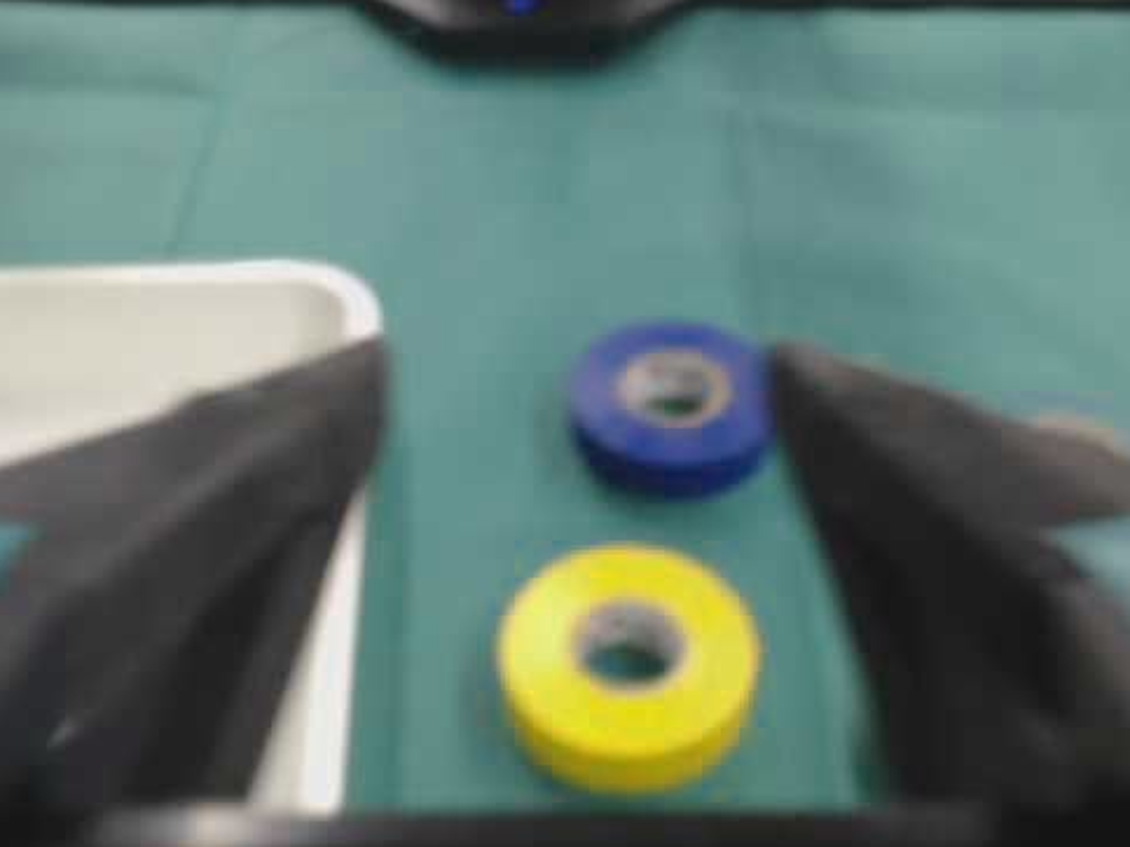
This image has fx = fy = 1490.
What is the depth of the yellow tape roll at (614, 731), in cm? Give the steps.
Actual size ≈ 7.5 cm
Edge pixels: (499, 669), (756, 669)
Apparent size = 756 − 499 = 257 px
Distance = focal length × actual size / apparent size = 1490 × 7.5 / 257 = 43.5 cm
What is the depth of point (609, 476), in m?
0.515
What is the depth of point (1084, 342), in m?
0.578
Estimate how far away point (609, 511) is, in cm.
50.6
